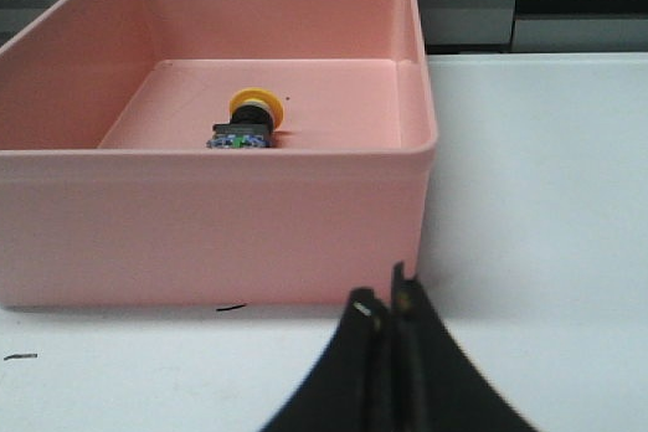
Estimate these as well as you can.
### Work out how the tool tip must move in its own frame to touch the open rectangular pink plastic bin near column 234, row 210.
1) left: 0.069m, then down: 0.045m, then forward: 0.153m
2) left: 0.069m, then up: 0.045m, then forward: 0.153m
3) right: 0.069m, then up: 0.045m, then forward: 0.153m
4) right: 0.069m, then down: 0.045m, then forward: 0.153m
1

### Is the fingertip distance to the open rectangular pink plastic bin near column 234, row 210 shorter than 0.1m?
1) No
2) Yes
1

